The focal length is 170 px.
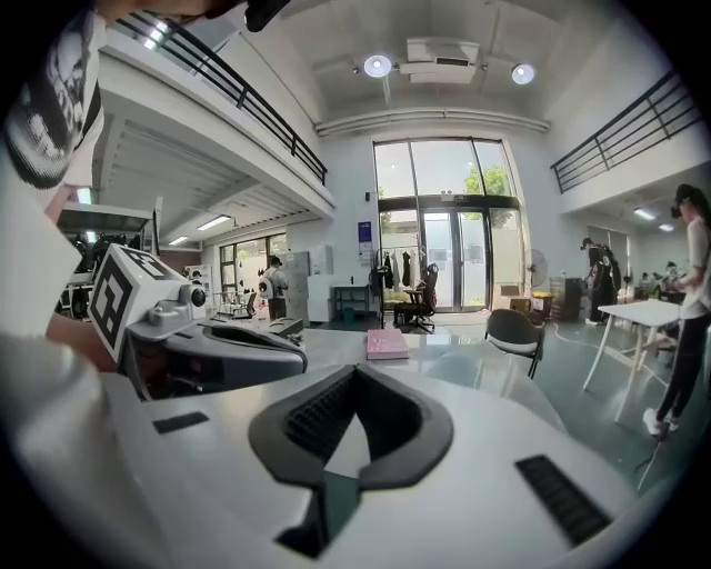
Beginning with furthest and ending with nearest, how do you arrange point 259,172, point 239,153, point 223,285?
point 223,285 → point 259,172 → point 239,153

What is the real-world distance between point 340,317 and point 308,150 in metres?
3.66

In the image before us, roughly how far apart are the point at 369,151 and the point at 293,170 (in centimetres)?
226.6

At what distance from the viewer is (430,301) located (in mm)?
2480

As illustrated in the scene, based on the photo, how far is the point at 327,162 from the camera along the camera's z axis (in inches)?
145.96

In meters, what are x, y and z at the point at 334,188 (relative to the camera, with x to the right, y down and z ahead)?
(-0.487, -2.203, 3.709)

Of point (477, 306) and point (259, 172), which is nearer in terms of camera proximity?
point (259, 172)

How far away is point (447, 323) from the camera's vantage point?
2856 millimetres

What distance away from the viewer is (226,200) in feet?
7.35

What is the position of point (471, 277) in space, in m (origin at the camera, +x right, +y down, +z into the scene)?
(2.613, -0.064, 3.321)

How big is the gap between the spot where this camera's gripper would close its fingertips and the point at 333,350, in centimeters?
63.2

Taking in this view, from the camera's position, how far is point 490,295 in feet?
10.32

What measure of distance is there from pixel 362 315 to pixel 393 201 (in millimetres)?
2668

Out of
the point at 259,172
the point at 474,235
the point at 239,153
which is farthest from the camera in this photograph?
the point at 474,235

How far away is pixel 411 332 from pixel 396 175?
350.1 centimetres

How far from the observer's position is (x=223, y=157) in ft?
4.22

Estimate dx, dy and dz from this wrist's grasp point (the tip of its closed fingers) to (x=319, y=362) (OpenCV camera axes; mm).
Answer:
(-128, 258, 478)

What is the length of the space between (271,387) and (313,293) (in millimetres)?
3509

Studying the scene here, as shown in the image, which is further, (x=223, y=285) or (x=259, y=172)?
(x=223, y=285)

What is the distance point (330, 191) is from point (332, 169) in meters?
0.61

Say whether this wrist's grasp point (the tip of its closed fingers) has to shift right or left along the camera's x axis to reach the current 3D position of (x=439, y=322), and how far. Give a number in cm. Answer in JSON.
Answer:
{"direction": "right", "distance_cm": 160.7}

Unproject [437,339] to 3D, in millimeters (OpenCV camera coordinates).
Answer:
(387, 281, 721)

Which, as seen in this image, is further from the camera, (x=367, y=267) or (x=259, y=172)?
(x=367, y=267)

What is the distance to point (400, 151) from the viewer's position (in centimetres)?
347.6

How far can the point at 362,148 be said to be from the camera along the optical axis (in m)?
3.50

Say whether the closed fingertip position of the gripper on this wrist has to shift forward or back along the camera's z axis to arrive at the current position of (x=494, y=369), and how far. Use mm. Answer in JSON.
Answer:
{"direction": "forward", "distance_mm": 313}

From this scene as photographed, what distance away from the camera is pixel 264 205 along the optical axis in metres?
3.16
